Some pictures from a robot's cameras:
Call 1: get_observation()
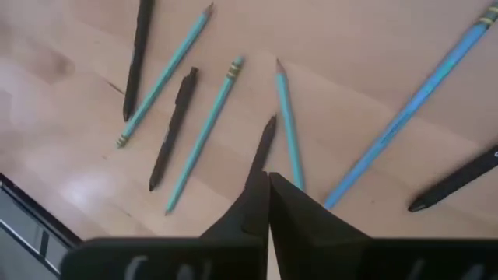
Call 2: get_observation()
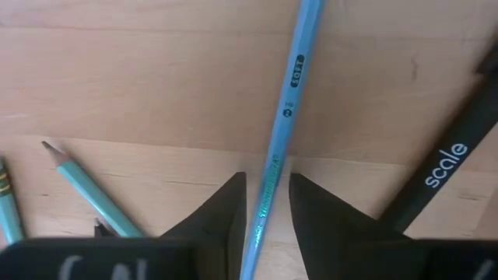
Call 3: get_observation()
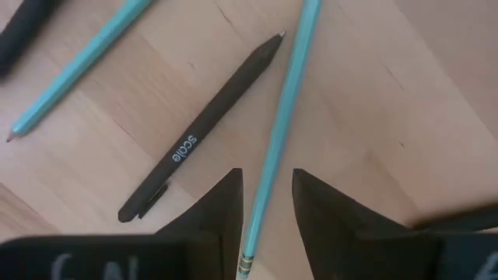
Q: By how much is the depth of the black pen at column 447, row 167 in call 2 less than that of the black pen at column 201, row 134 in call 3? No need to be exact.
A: 42 mm
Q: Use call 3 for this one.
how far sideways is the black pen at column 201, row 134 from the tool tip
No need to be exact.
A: 35 mm left
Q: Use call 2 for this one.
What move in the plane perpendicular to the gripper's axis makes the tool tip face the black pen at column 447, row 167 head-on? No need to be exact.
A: 61 mm right, 15 mm up
